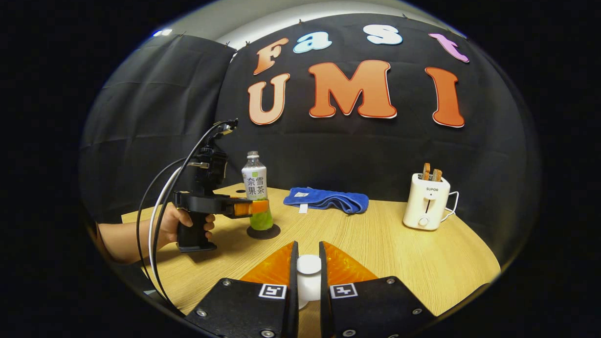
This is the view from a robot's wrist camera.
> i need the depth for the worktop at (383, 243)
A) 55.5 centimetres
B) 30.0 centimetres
B
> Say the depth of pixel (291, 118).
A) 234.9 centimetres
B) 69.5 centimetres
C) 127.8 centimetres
B
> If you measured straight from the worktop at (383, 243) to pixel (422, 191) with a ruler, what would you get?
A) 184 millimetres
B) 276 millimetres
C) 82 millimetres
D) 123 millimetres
A
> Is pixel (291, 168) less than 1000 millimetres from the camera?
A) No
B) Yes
B
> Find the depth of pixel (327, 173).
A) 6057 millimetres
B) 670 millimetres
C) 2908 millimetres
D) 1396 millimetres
B
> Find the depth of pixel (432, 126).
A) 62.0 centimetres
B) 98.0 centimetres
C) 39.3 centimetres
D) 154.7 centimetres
C
